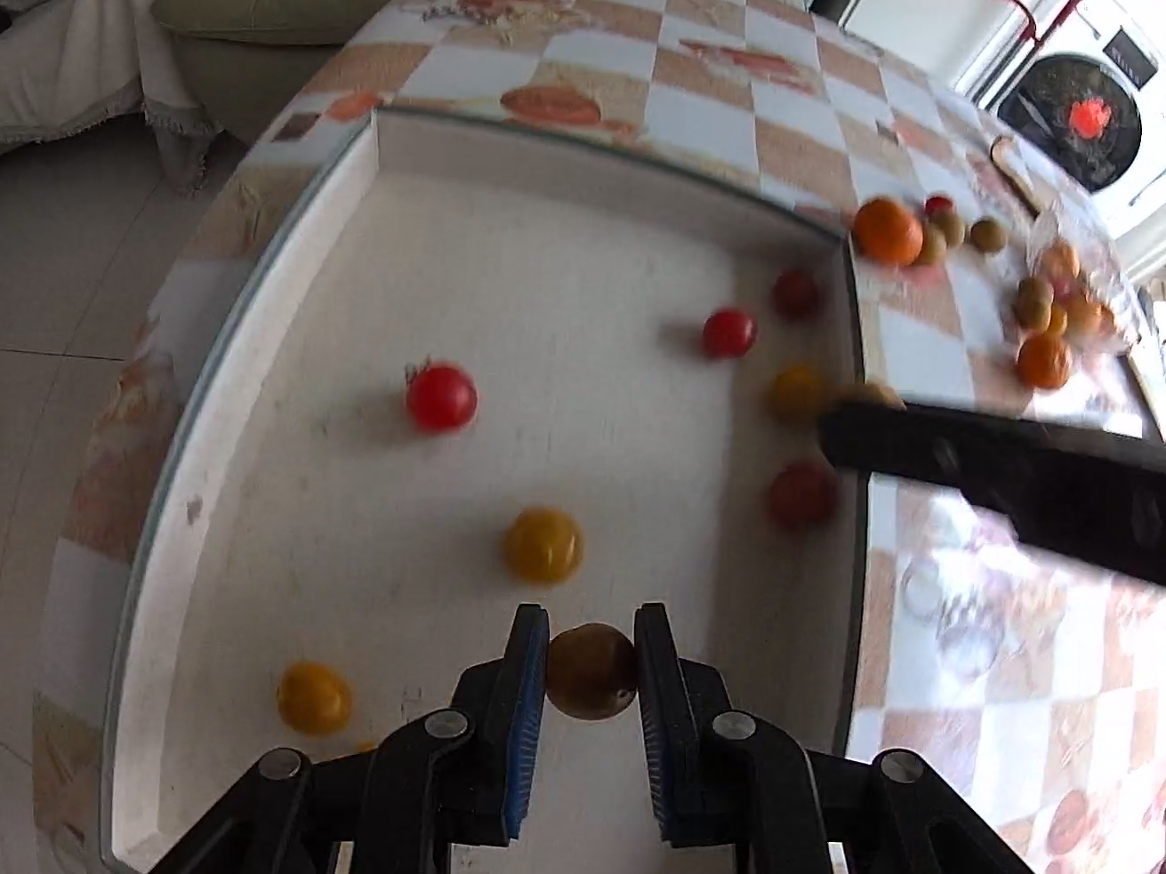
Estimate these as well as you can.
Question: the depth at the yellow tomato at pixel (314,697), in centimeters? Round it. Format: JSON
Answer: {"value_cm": 12}

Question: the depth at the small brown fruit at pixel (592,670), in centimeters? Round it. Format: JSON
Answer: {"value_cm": 11}

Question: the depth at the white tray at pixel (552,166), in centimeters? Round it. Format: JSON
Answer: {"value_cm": 20}

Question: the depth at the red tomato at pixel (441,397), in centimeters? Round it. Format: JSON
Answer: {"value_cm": 16}

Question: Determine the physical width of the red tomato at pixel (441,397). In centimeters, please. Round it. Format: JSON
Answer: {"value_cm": 2}

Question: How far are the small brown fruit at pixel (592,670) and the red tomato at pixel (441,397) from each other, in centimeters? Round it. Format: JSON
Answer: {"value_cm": 9}

